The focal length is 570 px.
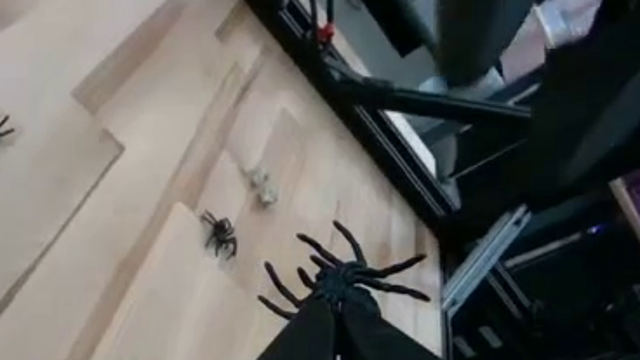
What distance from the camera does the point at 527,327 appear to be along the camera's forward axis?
0.766 m

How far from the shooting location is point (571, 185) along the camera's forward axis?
13.8 cm

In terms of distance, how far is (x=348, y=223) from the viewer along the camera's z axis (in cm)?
51.9

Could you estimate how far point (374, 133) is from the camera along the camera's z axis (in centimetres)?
62.6

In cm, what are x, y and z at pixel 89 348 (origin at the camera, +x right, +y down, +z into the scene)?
(-10.5, 7.7, 24.5)

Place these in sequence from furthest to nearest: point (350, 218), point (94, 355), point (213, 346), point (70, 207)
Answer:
point (350, 218), point (213, 346), point (70, 207), point (94, 355)

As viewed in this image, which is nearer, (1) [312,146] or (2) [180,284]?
(2) [180,284]

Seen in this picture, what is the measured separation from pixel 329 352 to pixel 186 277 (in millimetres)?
251

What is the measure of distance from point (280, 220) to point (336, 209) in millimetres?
96

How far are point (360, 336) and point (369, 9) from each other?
869 mm

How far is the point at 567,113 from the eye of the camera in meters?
0.157

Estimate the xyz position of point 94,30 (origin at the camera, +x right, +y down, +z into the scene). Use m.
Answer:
(-0.142, -0.094, 0.353)

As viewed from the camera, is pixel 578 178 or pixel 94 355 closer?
pixel 578 178

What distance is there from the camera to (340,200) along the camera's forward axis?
0.526 metres

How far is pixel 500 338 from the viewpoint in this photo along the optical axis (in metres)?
0.759

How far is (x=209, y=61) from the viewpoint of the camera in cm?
45.0

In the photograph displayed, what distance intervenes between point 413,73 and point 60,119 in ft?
2.358
